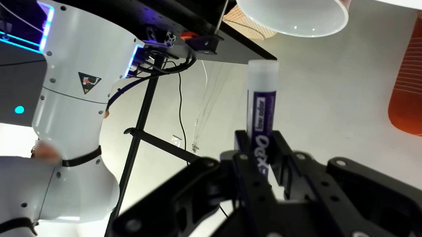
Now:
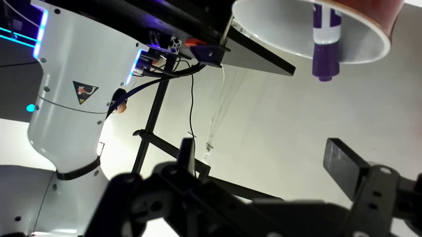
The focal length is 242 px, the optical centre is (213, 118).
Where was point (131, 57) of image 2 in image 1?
[129, 52]
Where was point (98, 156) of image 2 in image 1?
[99, 145]
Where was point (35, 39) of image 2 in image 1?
[26, 39]
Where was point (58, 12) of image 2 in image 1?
[64, 8]
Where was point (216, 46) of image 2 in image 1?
[211, 36]
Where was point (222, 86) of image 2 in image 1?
[205, 88]
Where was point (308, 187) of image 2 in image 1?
hidden
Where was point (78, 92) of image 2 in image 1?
[83, 83]
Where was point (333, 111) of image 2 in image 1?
[310, 107]
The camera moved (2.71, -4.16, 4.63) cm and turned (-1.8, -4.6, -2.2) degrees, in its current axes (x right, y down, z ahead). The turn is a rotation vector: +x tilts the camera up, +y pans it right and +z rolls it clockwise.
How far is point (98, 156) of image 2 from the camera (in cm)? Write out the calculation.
Same point in image 1: (99, 145)
Lens distortion: small
Without the rotation = (99, 145) rotated by (1.8, 4.6, 2.2) degrees = (121, 133)
Disparity in x = 121 - 98 = 23 px
Pixels from centre = 121 - 213 = -92 px
Depth = (focal length * move right - pixels from centre * move ahead) / disparity = (242 * 2.71 - (-92) * 4.63) / 23 = (655.82 - (-425.96)) / 23 = 1081.78 / 23 = 47.0 cm
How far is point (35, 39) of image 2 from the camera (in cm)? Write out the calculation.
Same point in image 1: (26, 39)
Lens distortion: small
Without the rotation = (26, 39) rotated by (1.8, 4.6, 2.2) degrees = (57, 29)
Disparity in x = 57 - 35 = 22 px
Pixels from centre = 57 - 213 = -156 px
Depth = (focal length * move right - pixels from centre * move ahead) / disparity = (242 * 2.71 - (-156) * 4.63) / 22 = (655.82 - (-722.28)) / 22 = 1378.1 / 22 = 62.6 cm
